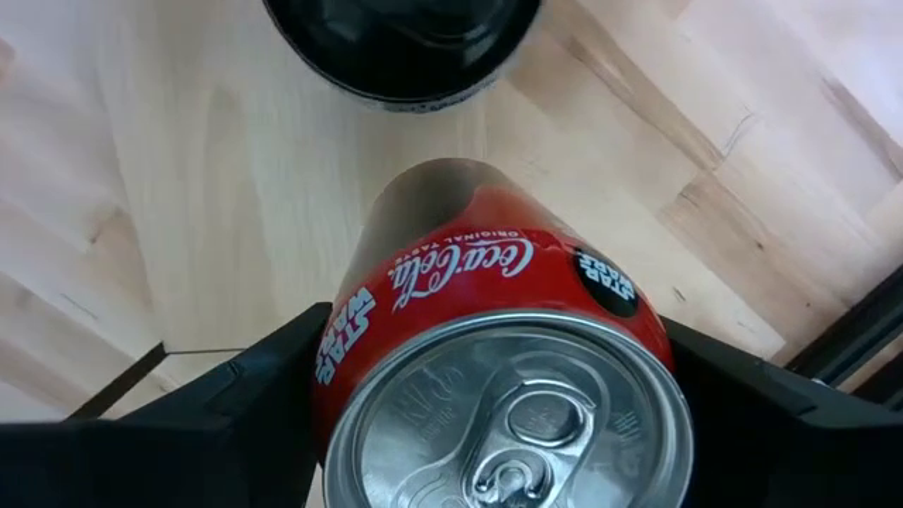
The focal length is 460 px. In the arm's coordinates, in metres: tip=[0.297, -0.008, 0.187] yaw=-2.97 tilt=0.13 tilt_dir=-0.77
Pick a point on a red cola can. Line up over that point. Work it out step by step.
Red cola can: at (500, 402)
Spot straight below the gripper: (493, 329)
Offset right in the image ≈ 0.000 m
Offset up in the image ≈ 0.007 m, after correcting for the viewing angle (in raw pixels, the point is below the landing spot)
Image right, in the arm's axes = (cos(yaw), sin(yaw)) = (cos(-2.97), sin(-2.97)) = (-0.985, -0.171)
Image up, in the arm's axes = (-sin(yaw), cos(yaw)) = (0.171, -0.985)
Move = offset right × image right + offset up × image up = 0.000 × (-0.985, -0.171) + 0.007 × (0.171, -0.985) = (0.001, -0.007) m
Goal = tip + move = (0.297, -0.008) + (0.001, -0.007) = (0.298, -0.015) m
Distance to move = √(0.001² + (-0.007)²) = 0.007 m
Lined up already (within 0.02 m)? 0.007 < 0.02, so yes
